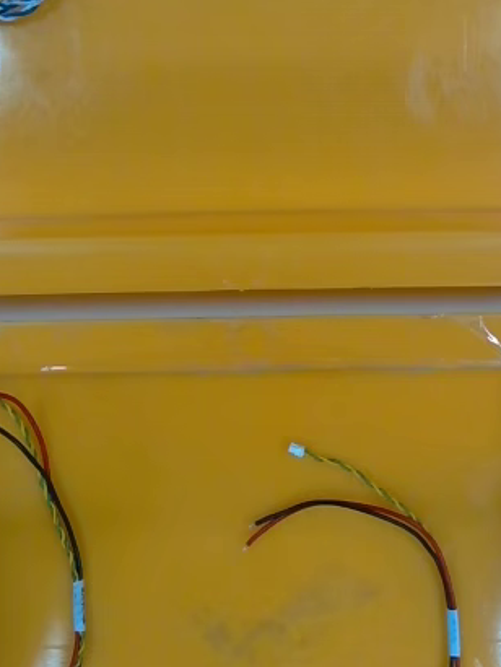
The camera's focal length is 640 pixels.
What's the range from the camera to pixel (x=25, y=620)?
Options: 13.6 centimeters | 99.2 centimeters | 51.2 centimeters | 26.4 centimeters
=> 26.4 centimeters
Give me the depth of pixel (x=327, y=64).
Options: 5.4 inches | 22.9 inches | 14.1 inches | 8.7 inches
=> 8.7 inches
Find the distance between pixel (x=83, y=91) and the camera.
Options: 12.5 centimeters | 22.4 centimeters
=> 22.4 centimeters
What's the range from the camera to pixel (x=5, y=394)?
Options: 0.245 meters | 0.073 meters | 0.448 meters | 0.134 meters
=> 0.245 meters
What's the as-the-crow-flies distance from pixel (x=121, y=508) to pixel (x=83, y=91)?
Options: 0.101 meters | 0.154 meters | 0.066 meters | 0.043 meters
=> 0.154 meters
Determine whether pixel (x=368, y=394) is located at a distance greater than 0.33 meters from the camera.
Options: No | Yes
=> No
